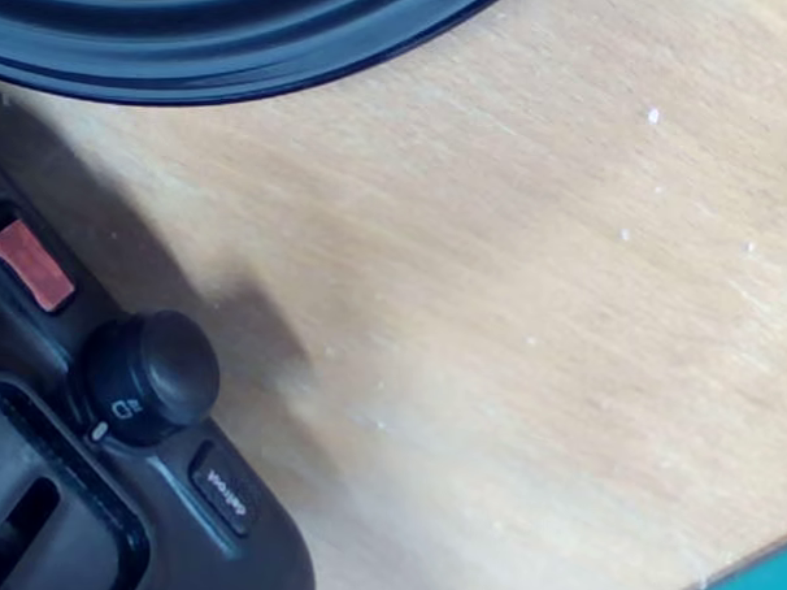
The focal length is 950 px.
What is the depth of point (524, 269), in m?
0.28
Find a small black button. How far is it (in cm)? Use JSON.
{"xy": [225, 489], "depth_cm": 29.9}
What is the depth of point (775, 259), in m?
0.26
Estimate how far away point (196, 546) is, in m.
0.28
